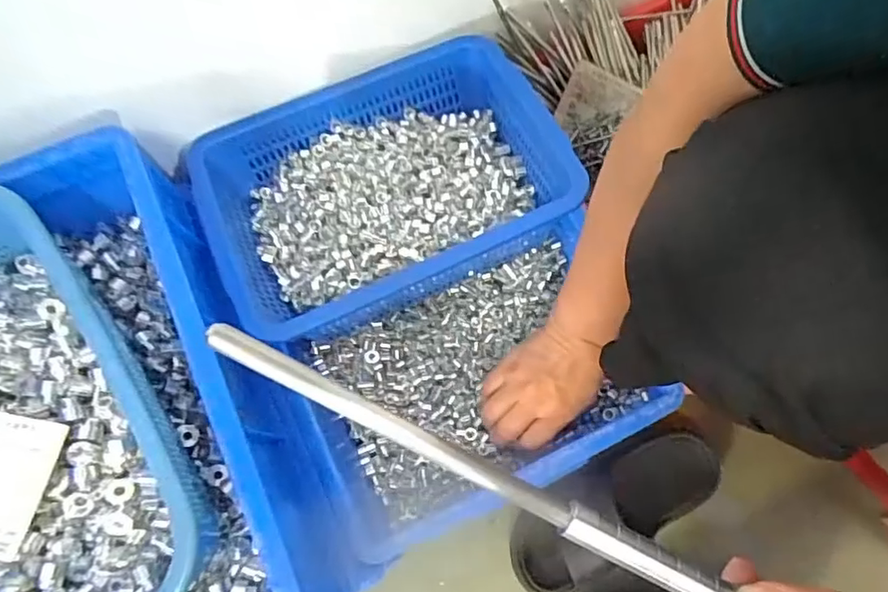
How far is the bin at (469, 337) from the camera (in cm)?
54.6
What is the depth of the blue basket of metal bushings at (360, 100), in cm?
53.2
